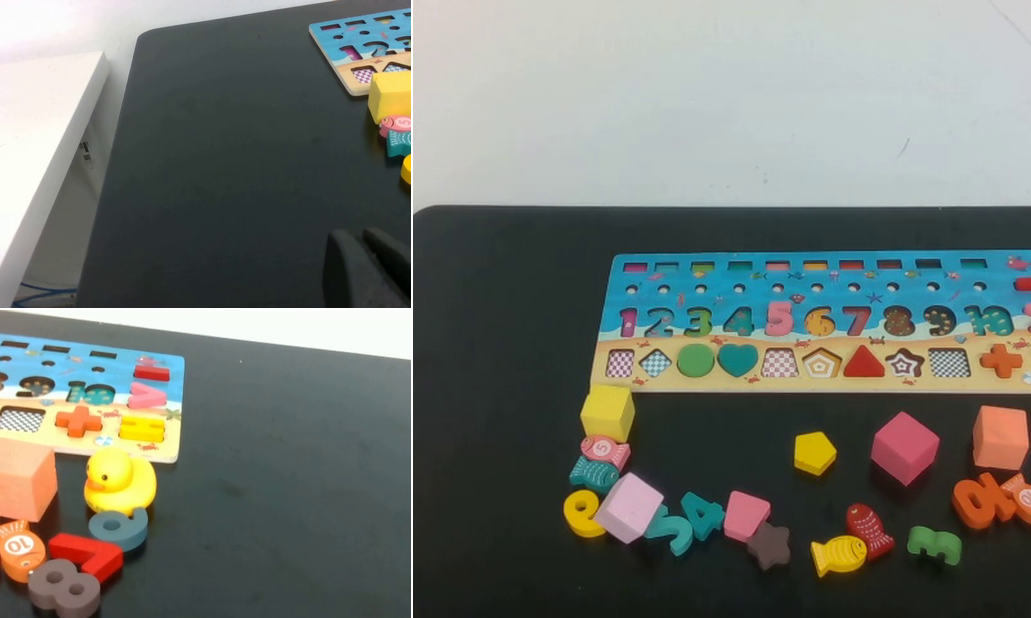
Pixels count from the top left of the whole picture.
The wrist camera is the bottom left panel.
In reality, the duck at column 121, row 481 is 40 millimeters wide.
